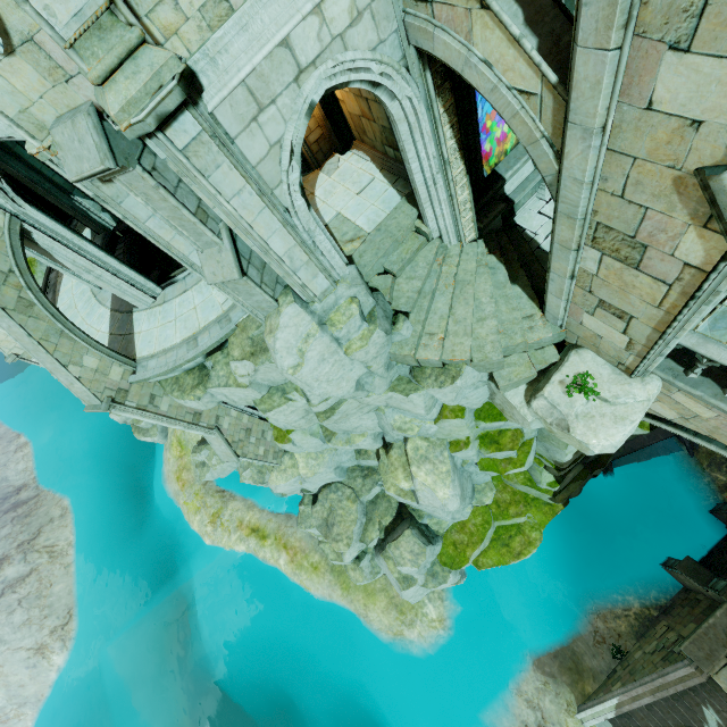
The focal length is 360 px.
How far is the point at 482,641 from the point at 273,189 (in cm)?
2274

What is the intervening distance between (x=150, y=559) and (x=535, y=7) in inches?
1549

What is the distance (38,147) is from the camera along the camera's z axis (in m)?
5.09

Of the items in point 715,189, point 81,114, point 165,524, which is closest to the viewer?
point 715,189

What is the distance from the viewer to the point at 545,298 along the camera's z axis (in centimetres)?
897

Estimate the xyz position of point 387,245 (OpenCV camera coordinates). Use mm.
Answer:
(678, -3262, 10086)

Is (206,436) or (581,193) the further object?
(206,436)

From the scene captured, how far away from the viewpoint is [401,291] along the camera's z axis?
396 inches

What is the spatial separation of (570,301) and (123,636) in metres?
38.2

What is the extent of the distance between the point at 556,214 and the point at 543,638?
2050 centimetres

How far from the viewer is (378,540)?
18391mm

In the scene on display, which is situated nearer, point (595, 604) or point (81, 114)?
point (81, 114)

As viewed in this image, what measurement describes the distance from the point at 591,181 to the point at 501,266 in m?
4.95

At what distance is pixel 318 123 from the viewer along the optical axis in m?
11.7

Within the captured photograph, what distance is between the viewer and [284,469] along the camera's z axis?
19.9 m

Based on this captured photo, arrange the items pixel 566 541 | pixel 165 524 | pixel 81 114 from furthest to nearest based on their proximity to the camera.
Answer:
pixel 165 524 > pixel 566 541 > pixel 81 114

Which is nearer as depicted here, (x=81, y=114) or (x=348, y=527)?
(x=81, y=114)

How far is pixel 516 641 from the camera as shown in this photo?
1819 cm

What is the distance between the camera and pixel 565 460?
14.7m

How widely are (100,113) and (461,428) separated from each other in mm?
12888

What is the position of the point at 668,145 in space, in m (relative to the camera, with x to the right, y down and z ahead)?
(3.54, -2.53, 4.22)

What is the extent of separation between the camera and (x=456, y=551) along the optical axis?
680 inches

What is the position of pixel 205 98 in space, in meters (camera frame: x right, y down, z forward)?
(-2.17, -3.63, 4.97)
